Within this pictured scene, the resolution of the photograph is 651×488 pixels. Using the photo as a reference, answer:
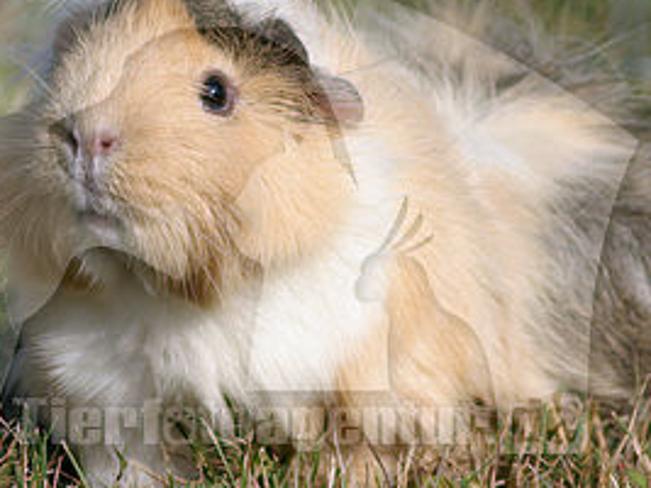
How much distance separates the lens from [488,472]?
106 inches

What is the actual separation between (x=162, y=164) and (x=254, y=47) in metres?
0.26

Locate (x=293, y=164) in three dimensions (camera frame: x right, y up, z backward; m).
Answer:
(-0.04, 0.11, -2.44)

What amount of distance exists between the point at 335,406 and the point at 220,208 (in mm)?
393

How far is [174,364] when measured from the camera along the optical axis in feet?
8.16

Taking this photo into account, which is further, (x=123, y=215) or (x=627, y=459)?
(x=627, y=459)

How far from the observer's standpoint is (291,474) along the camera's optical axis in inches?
104

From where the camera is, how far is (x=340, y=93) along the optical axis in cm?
248

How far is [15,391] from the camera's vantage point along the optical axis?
2792 millimetres

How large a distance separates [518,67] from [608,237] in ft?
1.17

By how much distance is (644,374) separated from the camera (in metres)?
3.14

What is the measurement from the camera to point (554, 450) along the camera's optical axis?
9.21 feet

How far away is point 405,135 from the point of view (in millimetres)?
2654

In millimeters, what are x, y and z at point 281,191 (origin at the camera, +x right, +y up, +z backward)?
(-60, 72, -2403)

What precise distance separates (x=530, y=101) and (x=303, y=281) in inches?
30.5

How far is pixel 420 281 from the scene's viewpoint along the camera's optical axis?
2.60 metres

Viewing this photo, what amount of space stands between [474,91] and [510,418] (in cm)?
60

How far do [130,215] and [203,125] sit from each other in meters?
0.16

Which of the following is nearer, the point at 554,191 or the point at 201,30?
the point at 201,30

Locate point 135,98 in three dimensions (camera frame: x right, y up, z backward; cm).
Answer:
(-26, 20, -235)
